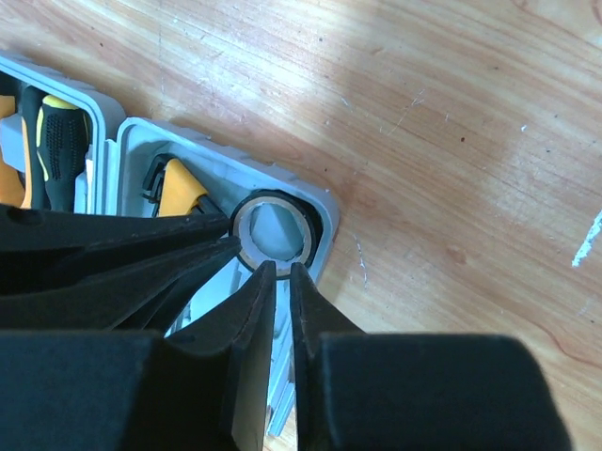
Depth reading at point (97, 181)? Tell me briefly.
7.9 in or so.
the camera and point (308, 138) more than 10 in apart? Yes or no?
no
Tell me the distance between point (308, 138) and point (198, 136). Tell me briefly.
I'd say 2.2 in.
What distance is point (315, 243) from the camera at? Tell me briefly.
Approximately 6.3 in.
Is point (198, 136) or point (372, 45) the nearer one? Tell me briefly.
Point (372, 45) is closer.
